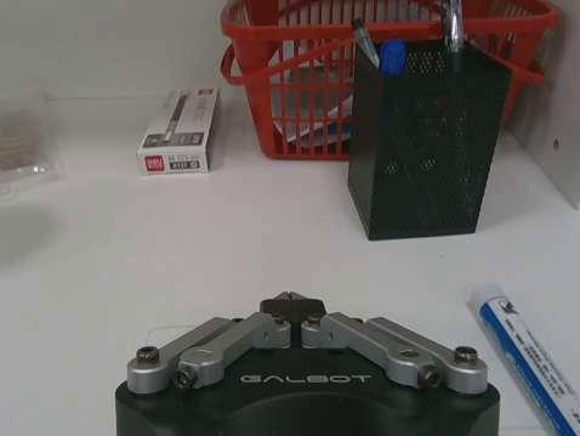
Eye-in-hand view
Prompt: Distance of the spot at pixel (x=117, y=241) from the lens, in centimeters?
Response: 31.7

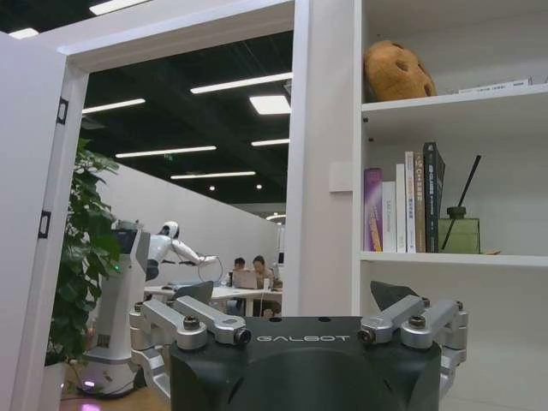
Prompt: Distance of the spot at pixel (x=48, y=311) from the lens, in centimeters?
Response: 145.3

